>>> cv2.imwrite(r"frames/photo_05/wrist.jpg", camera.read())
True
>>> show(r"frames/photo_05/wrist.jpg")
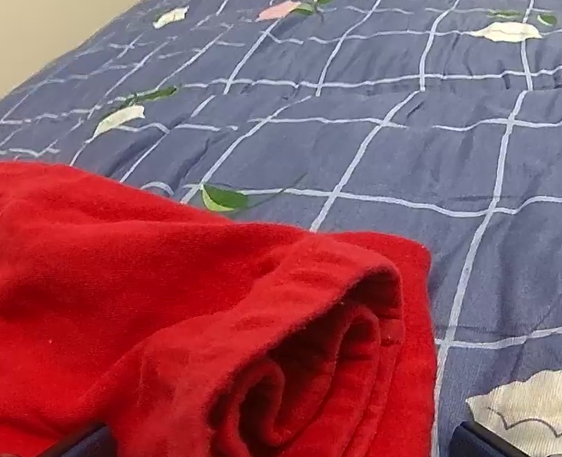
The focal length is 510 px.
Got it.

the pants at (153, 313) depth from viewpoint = 5.6 inches
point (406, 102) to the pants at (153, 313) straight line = 7.9 inches
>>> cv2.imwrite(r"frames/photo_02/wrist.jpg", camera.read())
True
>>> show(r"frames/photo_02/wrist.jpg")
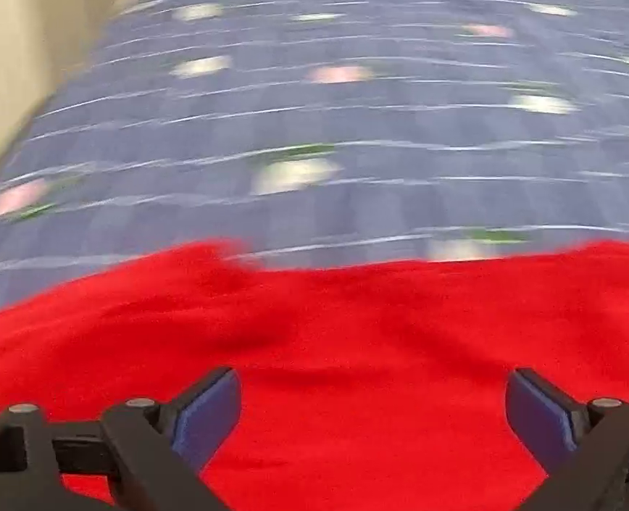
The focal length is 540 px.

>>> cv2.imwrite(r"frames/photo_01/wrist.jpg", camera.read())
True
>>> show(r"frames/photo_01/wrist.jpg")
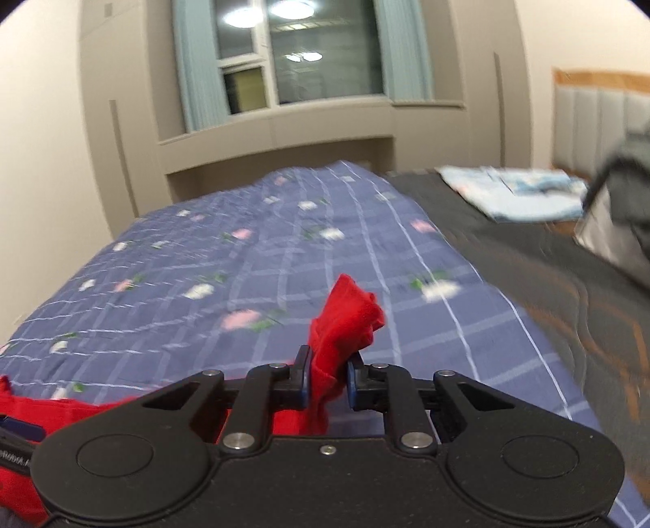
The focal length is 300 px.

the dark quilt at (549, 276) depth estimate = 16.2 inches
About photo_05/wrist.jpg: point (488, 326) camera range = 6.3 inches
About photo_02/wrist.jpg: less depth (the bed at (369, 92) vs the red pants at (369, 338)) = the red pants
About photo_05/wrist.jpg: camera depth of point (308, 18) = 16.8 inches
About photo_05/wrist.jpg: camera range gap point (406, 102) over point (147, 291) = 5.5 inches
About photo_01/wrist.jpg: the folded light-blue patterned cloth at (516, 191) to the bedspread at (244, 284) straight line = 33.2 inches
